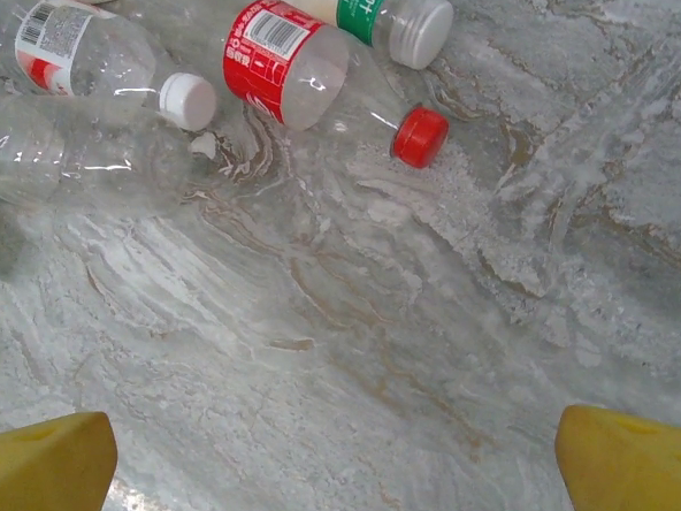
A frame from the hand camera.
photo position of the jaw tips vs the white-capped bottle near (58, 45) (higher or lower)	lower
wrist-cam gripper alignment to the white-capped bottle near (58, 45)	6.4in left and 3.0in up
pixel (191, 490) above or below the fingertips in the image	below
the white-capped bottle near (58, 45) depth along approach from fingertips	8.9in
